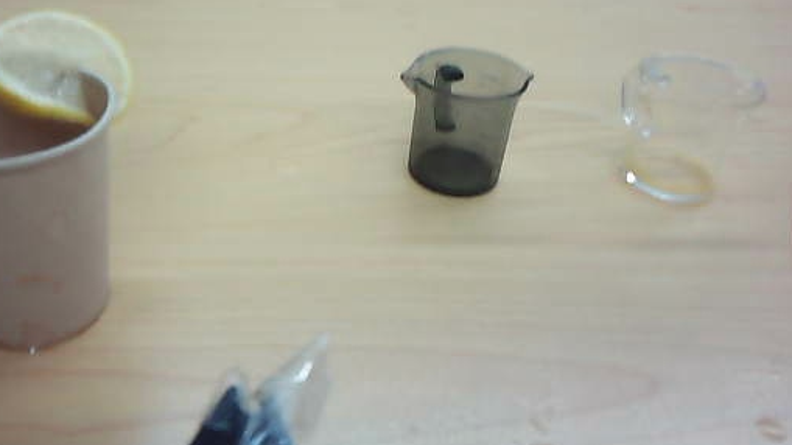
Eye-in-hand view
Question: L/R offset to the lemon slice from the tips?
Answer: 9.9 cm to the left

Question: In the left-right direction, how far is the paper cup from the fingers?
Answer: 8.9 cm to the left

Question: how far ahead of the gripper tips is the lemon slice along its axis
Answer: 18.8 cm

